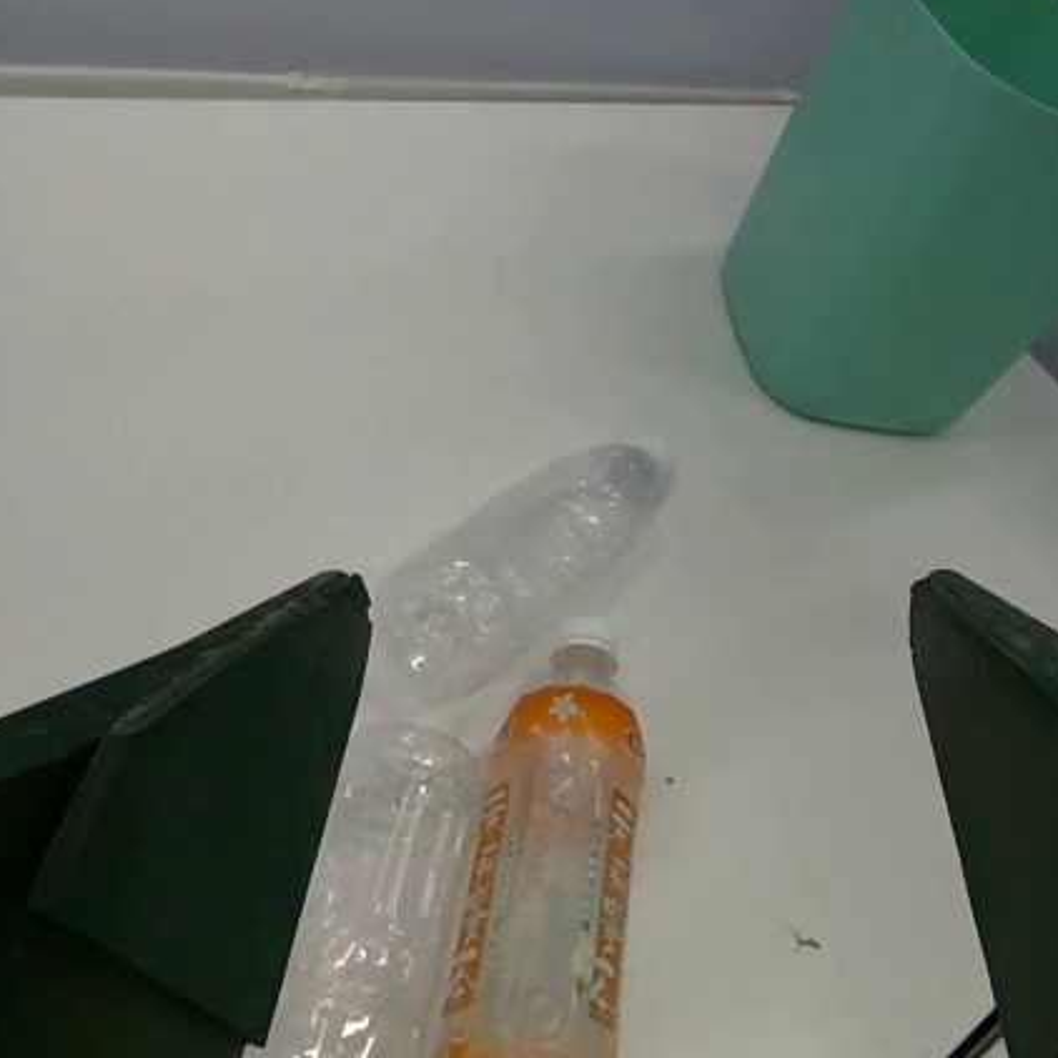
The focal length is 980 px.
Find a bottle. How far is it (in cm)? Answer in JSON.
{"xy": [532, 984], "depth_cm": 33.3}
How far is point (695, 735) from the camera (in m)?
0.486
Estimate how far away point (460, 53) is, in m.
0.786
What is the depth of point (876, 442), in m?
0.695
